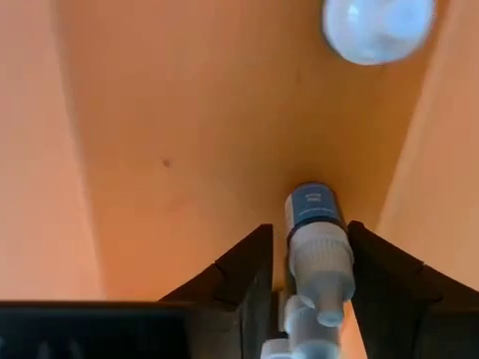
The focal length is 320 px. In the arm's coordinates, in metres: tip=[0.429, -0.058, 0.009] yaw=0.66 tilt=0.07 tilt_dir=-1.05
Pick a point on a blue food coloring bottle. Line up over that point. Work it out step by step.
Blue food coloring bottle: pixel (310, 215)
Spot straight below the gripper: (311, 239)
Error right in the image ≈ -0.001 m
Error up in the image ≈ 0.016 m
Image right, in the arm's axes = (cos(yaw), sin(yaw)) = (cos(0.66), sin(0.66)) = (0.790, 0.613)
Image up, in the arm's axes = (-sin(yaw), cos(yaw)) = (-0.613, 0.790)
Move = error right × image right + error up × image up = -0.001 × (0.790, 0.613) + 0.016 × (-0.613, 0.790) = (-0.011, 0.012) m
Target = tip + move = (0.429, -0.058) + (-0.011, 0.012) = (0.418, -0.046) m
Distance to move = √((-0.011)² + 0.012²) = 0.016 m
Already lined up (within 0.02 m)? 0.016 < 0.02, so yes
